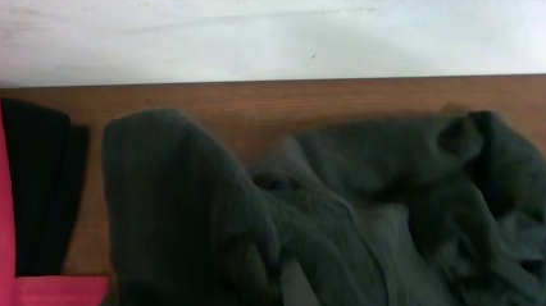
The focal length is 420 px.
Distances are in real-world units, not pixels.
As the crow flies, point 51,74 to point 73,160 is 72 mm.
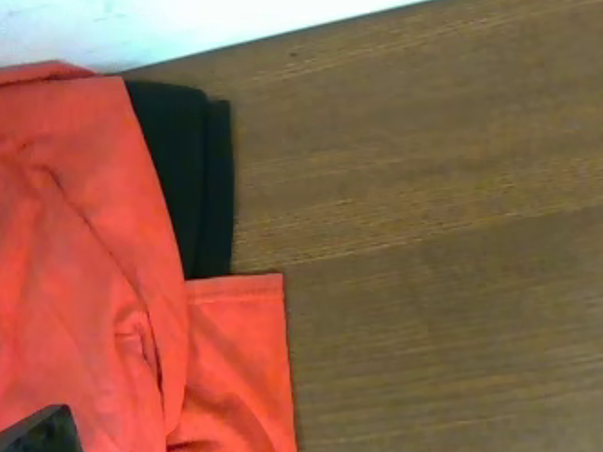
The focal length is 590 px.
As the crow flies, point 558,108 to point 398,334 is 163 mm.
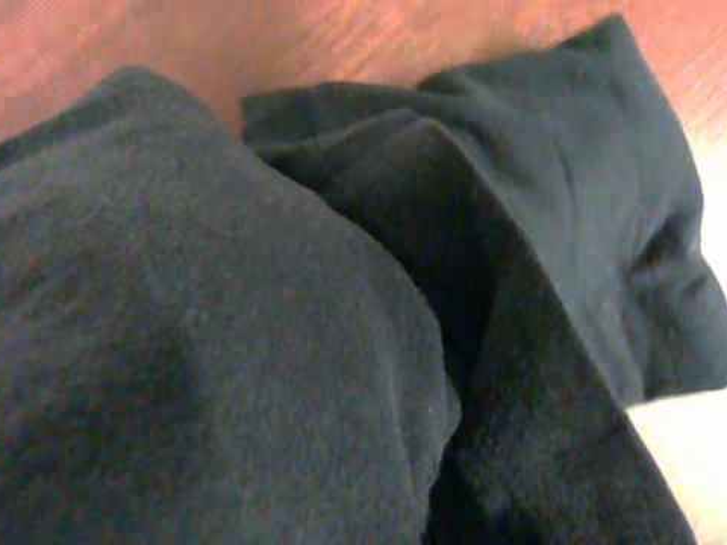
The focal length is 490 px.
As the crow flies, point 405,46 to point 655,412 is 212 mm.
